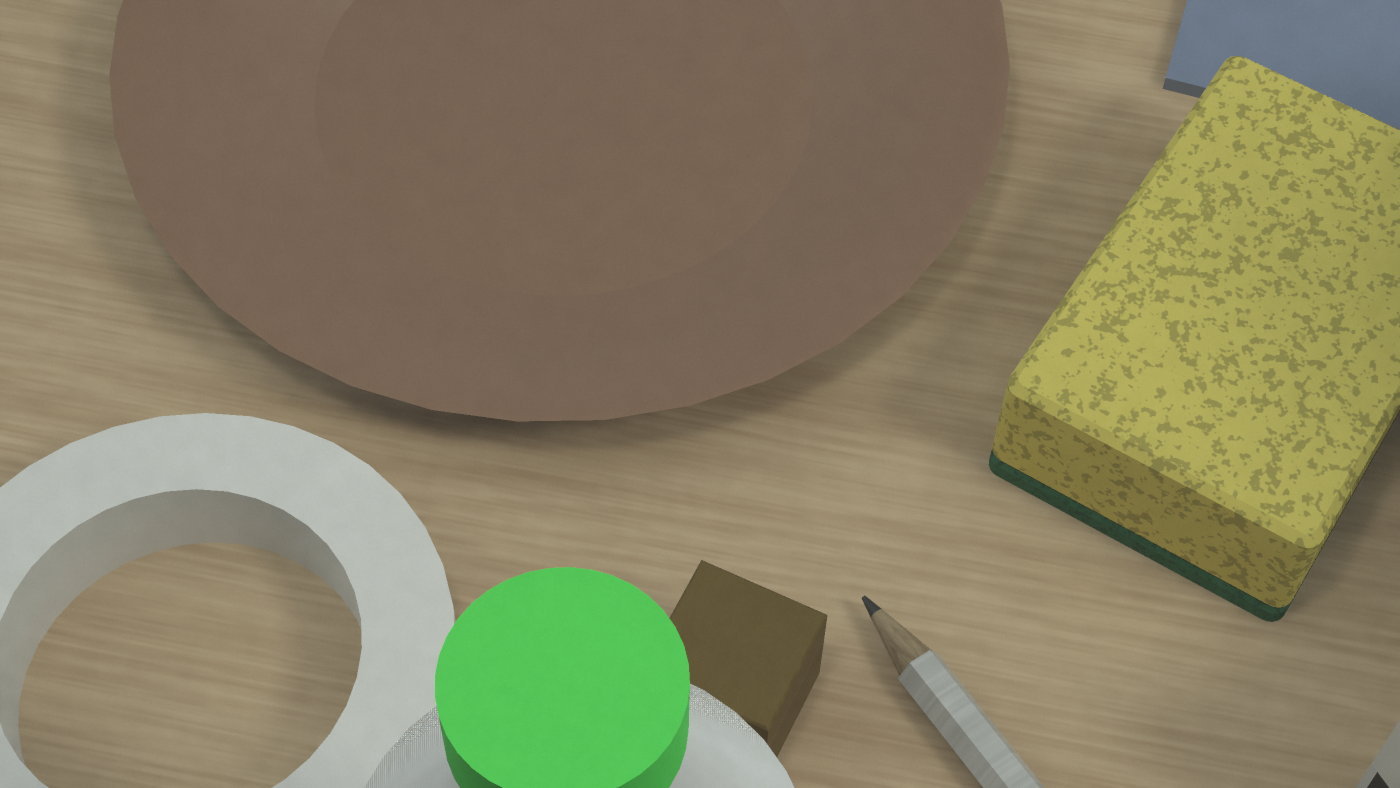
What's the camera depth reading for the sponge @ (1226, 344)? [centimeters]
Answer: 51.0 centimeters
What's the camera depth reading for the spot at (110, 750)? [centimeters]
Answer: 49.5 centimeters
Say how far the spot at (110, 750) is from the sponge @ (1226, 344). [centimeters]
Answer: 25.6 centimeters
How far does the spot at (243, 9) lie from the point of view of this shot? [centimeters]
Answer: 58.9 centimeters
What distance separates the spot at (1347, 663) from the camera? [centimeters]
Answer: 51.0 centimeters
Between the spot at (257, 516) and the spot at (341, 326), how far is it? [centimeters]
Answer: 5.1 centimeters
Estimate how far the spot at (1140, 335) lies from the spot at (243, 9) in the physical scene. [centimeters]
Answer: 24.2 centimeters
